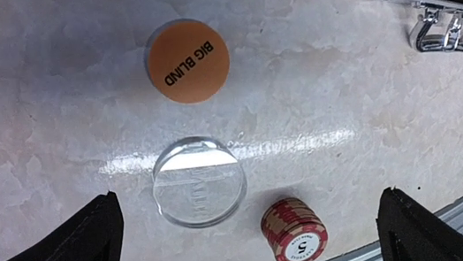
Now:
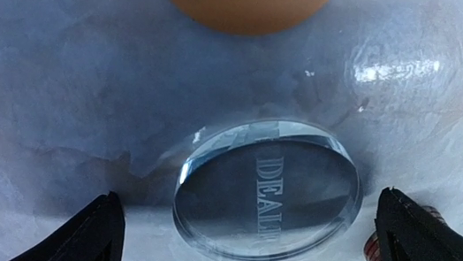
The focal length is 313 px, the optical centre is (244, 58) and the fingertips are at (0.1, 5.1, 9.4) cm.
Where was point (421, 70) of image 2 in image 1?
[269, 118]
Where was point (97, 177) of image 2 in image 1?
[110, 176]
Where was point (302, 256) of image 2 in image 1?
[220, 225]
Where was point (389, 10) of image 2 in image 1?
[248, 91]
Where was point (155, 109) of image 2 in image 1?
[146, 137]
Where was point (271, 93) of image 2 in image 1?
[198, 129]
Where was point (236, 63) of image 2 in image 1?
[183, 116]
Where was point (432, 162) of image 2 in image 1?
[288, 168]
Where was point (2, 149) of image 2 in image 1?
[51, 163]
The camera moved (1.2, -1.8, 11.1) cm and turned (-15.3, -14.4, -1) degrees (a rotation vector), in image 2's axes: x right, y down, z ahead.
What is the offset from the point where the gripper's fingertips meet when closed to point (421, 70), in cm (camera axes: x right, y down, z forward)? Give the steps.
Same point in image 1: (269, 118)
Lens distortion: too large to triangulate
Depth by eye ≈ 8.6 cm
Right of the camera ≈ 5.4 cm
Down from the camera ≈ 0.4 cm
Offset = (right, down, depth) - fingertips = (5.4, 0.4, 8.6) - (0.1, 5.1, 9.4) = (5.3, -4.7, -0.8) cm
Is that point where the fingertips would close? no
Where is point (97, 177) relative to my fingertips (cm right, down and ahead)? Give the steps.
Same point in image 1: (110, 176)
Lens distortion: too large to triangulate
Depth by eye ≈ 9.2 cm
Right of the camera ≈ -4.9 cm
Down from the camera ≈ 4.0 cm
Offset = (right, down, depth) - fingertips = (-4.9, 4.0, 9.2) - (0.1, 5.1, 9.4) = (-5.0, -1.1, -0.2) cm
Is that point where the fingertips would close? no
